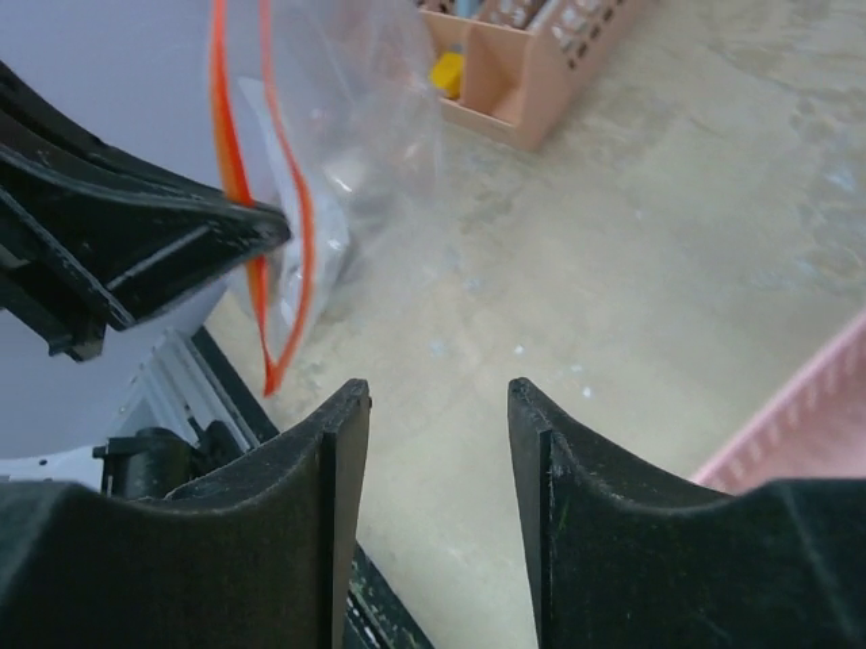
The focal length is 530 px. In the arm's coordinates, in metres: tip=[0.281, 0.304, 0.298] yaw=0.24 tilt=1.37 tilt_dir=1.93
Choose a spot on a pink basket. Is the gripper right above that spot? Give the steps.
Pink basket: at (807, 433)
Going straight down, the gripper lands at: (648, 503)
Offset right in the picture: about 0.104 m
Offset up in the picture: about 0.034 m
Picture right, in the arm's axes = (cos(yaw), sin(yaw)) = (cos(0.24), sin(0.24)) = (0.971, 0.238)
Picture up, in the arm's axes = (-sin(yaw), cos(yaw)) = (-0.238, 0.971)
Move = offset right * picture right + offset up * picture up = 0.104 * (0.971, 0.238) + 0.034 * (-0.238, 0.971) = (0.093, 0.058) m
New position = tip + move = (0.281, 0.304) + (0.093, 0.058) = (0.374, 0.362) m
Distance to move = sqrt(0.093^2 + 0.058^2) = 0.110 m
Lined up (within 0.02 m)? 0.110 >= 0.02, so no
